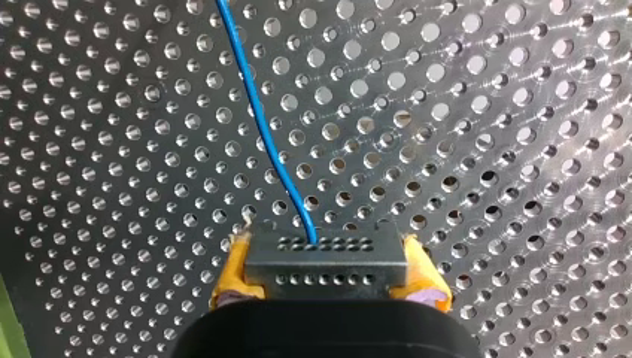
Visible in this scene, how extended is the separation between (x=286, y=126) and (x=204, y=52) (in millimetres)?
61

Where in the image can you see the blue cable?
(261, 112)

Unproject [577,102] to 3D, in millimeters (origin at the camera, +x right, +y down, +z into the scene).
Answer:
(129, -44, 224)

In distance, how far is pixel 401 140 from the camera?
0.246m

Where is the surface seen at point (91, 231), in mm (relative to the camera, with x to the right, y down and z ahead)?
(-152, 27, 302)

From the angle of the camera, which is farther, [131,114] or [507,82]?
[131,114]

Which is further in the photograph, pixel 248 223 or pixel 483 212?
pixel 248 223

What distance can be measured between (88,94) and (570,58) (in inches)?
10.49

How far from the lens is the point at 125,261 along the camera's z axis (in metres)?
0.304

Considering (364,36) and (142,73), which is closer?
(364,36)

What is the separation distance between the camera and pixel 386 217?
0.854ft

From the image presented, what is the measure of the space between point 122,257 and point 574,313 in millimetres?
285

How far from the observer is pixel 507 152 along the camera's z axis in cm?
23.9

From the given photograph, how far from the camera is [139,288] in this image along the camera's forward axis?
1.013 ft

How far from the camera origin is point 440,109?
23.7cm

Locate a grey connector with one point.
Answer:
(325, 261)

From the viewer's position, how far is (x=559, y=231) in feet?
0.803

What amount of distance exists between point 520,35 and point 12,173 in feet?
1.049

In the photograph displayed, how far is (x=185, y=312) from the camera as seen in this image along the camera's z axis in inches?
12.10
